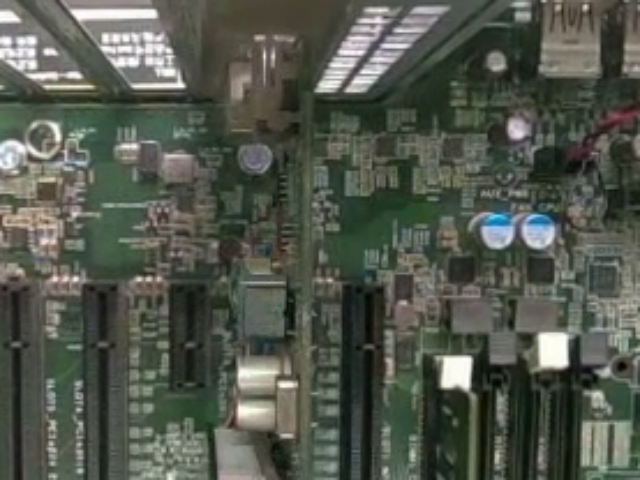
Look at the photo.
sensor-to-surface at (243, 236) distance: 21.7 cm.
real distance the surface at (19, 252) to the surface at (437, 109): 10.5 cm.
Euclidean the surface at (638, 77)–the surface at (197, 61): 10.0 cm.
